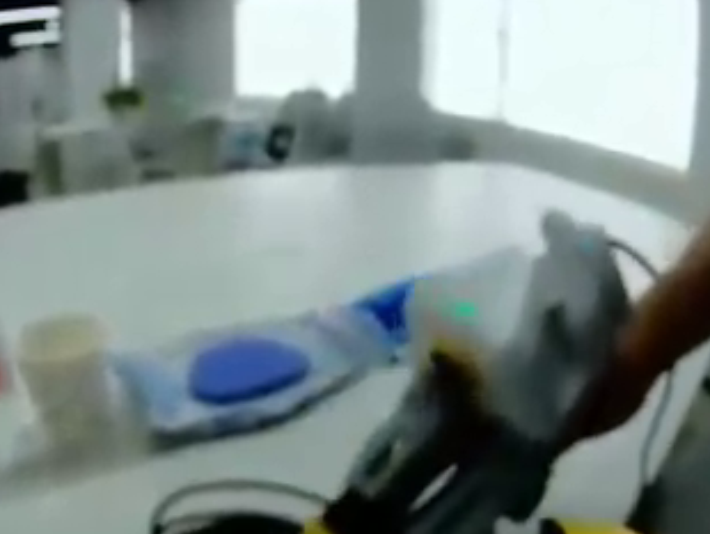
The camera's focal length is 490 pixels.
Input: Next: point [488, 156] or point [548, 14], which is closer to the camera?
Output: Out of point [488, 156] and point [548, 14], closest to the camera is point [548, 14].
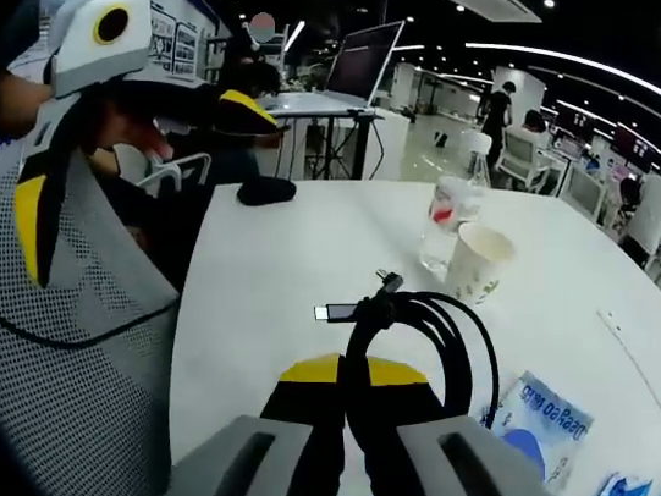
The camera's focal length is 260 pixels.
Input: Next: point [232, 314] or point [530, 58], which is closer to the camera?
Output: Out of point [232, 314] and point [530, 58], closest to the camera is point [232, 314].
